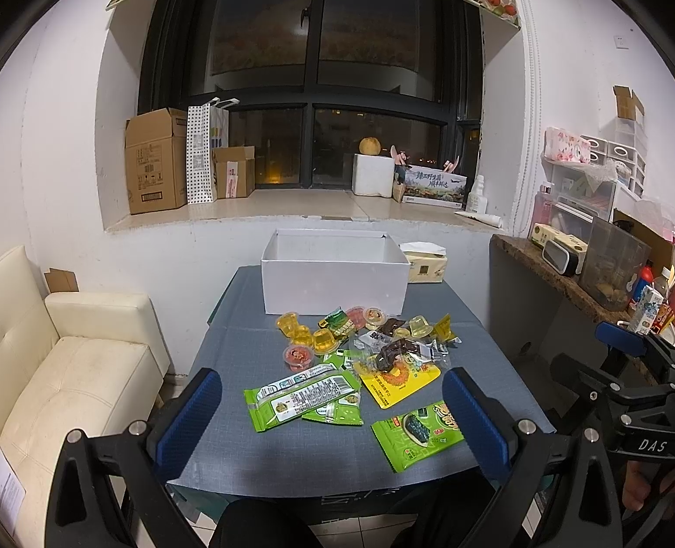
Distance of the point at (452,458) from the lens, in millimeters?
254 mm.
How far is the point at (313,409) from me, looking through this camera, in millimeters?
308 mm.
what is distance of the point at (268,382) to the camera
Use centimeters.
36.2 cm.
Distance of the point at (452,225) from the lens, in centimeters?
80.0 cm.
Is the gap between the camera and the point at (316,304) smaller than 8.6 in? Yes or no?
No.
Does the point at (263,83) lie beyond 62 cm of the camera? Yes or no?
Yes.
